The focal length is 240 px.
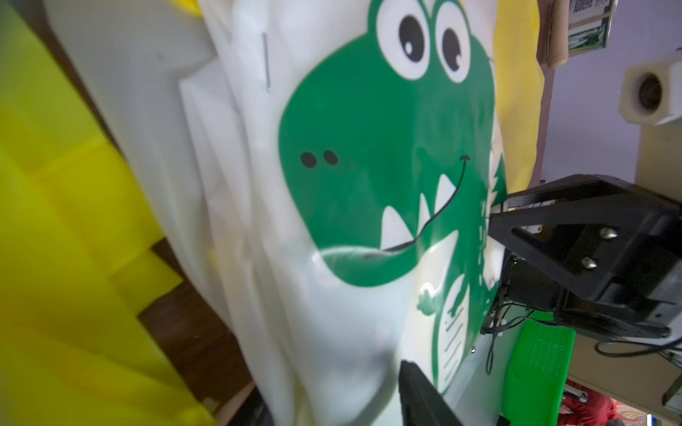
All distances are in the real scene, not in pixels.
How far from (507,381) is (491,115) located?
25.26 inches

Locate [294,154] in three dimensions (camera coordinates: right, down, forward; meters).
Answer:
(-0.012, -0.018, 0.063)

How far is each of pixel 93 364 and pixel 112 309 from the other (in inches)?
0.47

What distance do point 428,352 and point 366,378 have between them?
0.05m

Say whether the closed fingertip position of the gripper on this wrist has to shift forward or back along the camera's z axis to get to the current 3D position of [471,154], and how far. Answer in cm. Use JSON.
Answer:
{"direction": "forward", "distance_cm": 2.9}

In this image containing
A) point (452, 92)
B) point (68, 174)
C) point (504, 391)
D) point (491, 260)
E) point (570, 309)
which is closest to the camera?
point (68, 174)

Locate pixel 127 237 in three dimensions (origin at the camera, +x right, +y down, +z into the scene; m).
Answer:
(-0.056, 0.003, 0.062)

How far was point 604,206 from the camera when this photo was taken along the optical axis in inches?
5.78

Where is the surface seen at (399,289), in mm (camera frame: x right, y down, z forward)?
(22, 23, 92)

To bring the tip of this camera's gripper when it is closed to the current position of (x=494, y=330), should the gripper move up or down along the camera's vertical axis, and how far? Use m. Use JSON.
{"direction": "down", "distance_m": 0.098}

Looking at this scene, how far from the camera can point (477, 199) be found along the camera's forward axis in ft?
0.46

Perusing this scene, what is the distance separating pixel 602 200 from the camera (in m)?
0.15

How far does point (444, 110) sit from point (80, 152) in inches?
4.61

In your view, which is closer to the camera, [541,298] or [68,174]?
[68,174]

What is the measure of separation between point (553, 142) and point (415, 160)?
59.7 cm

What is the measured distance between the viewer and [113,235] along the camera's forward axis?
0.197 ft

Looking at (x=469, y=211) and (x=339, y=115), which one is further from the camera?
(x=469, y=211)

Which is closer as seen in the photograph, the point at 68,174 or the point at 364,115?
the point at 68,174

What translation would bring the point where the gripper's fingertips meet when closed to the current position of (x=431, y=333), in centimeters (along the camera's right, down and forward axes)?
(4.4, -0.1, 2.2)

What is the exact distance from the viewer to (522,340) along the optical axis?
0.56m

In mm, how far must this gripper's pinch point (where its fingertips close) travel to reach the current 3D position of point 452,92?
116

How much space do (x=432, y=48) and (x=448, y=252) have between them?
83 millimetres

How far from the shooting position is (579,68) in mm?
436

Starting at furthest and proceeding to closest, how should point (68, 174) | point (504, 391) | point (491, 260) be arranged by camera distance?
1. point (504, 391)
2. point (491, 260)
3. point (68, 174)

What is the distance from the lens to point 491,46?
0.13 meters

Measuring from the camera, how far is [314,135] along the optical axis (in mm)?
66

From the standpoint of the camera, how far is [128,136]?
0.188 feet
